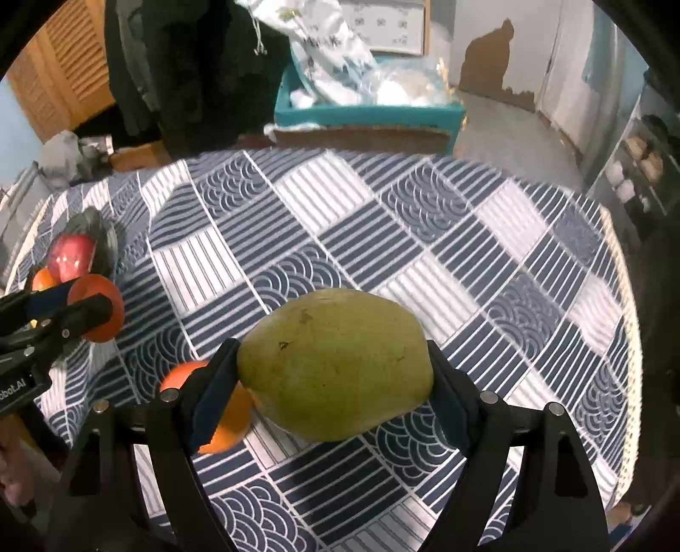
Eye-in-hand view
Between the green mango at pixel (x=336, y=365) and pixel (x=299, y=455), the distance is 5.0 in.
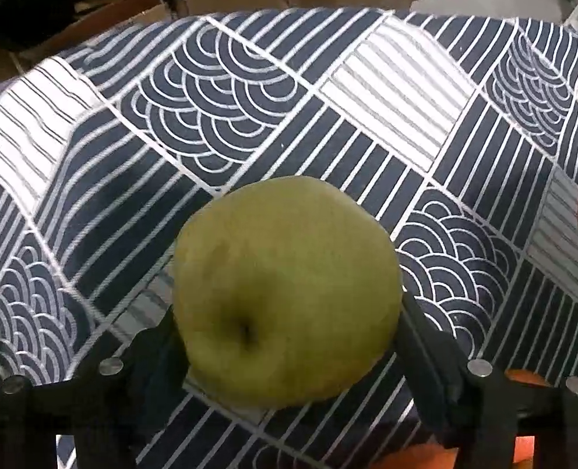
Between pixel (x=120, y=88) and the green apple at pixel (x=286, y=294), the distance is 5.6 in.
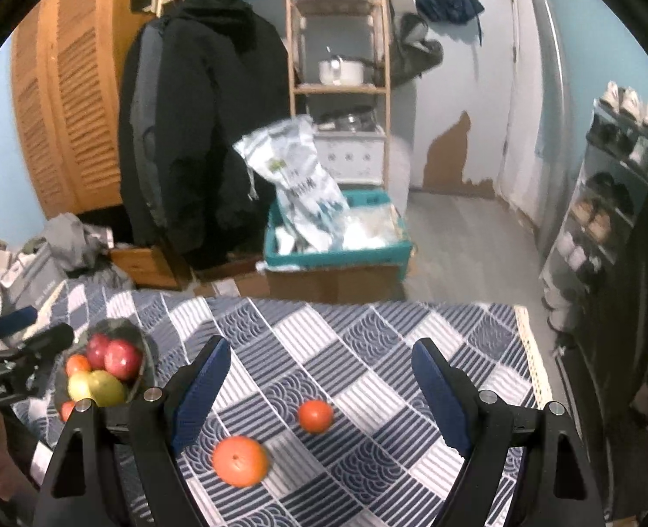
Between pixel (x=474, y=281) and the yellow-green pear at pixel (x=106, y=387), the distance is 48.6 in.
